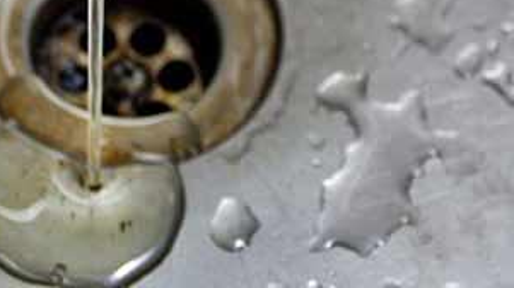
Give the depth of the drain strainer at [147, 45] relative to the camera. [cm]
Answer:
47.7 cm.
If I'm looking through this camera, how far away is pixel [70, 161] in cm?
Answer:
44.1 cm.
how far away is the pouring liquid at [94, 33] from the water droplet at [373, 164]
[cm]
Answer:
7.4 cm.
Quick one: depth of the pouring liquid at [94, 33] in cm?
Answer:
42.3 cm.
